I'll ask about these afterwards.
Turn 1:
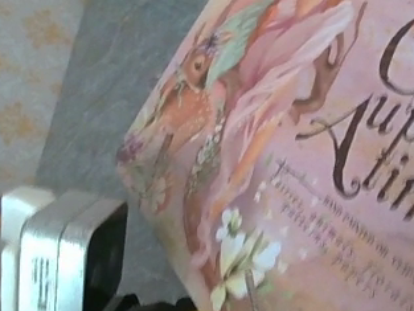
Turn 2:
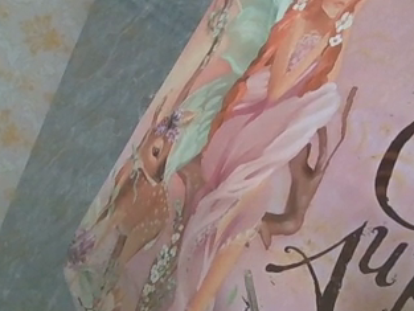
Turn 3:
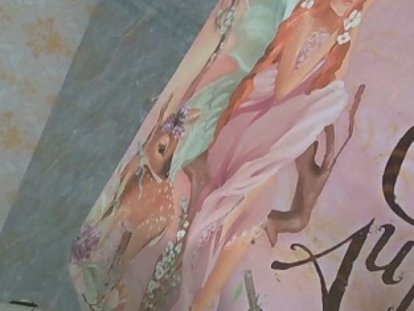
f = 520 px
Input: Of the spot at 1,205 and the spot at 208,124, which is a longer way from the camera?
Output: The spot at 1,205
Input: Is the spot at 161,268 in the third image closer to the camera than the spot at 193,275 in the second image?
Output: No
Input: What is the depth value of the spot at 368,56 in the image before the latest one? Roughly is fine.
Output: 0.13 m
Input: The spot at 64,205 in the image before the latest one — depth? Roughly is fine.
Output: 0.51 m
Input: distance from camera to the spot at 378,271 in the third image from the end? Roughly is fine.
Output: 0.13 m
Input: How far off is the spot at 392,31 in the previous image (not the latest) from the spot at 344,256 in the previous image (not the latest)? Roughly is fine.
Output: 0.06 m
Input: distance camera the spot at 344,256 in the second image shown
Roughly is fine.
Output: 0.10 m
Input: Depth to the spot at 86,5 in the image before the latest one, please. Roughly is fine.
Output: 0.79 m
